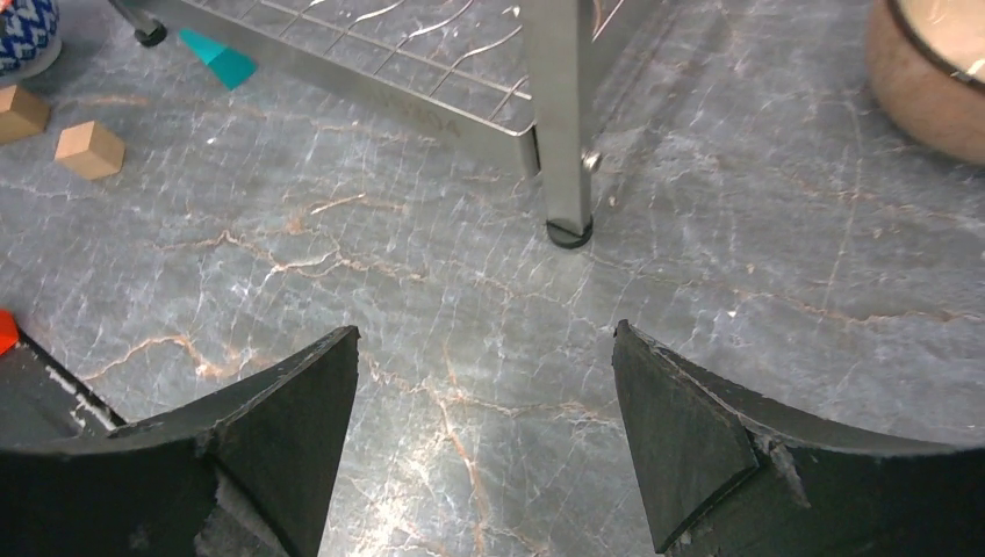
the wooden cube at [91, 150] lateral side relative to the gripper:
left
tool tip to the teal block at [227, 63] along axis:
247 millimeters
forward fingertip travel left to the wooden cube at [91, 150]:
188 millimeters
